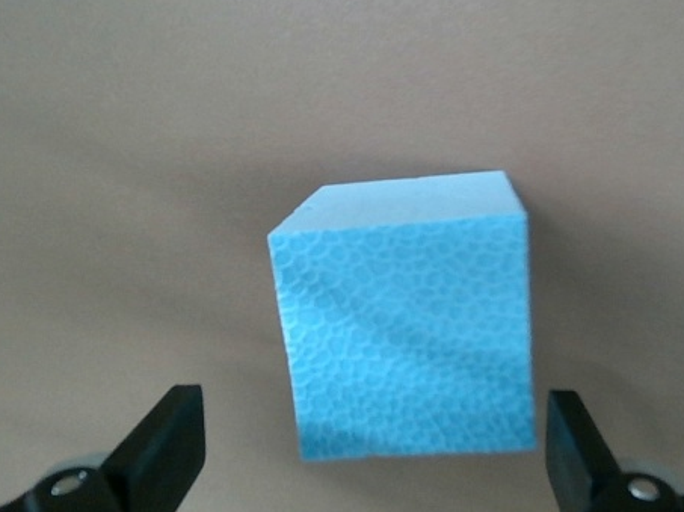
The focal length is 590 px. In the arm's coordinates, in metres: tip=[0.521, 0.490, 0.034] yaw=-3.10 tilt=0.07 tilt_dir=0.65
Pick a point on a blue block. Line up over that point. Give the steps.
Blue block: at (406, 323)
Spot straight below the gripper: (380, 400)
Error right in the picture ≈ 0.009 m
Error up in the picture ≈ 0.033 m
Picture right, in the arm's axes = (cos(yaw), sin(yaw)) = (cos(-3.10), sin(-3.10)) = (-0.999, -0.042)
Picture up, in the arm's axes = (-sin(yaw), cos(yaw)) = (0.042, -0.999)
Move = error right × picture right + error up × picture up = 0.009 × (-0.999, -0.042) + 0.033 × (0.042, -0.999) = (-0.008, -0.033) m
New position = tip + move = (0.521, 0.490) + (-0.008, -0.033) = (0.513, 0.457) m
Length of the move = √((-0.008)² + (-0.033)²) = 0.034 m
Lined up to begin with (within 0.02 m)? 0.034 ≥ 0.02, so no
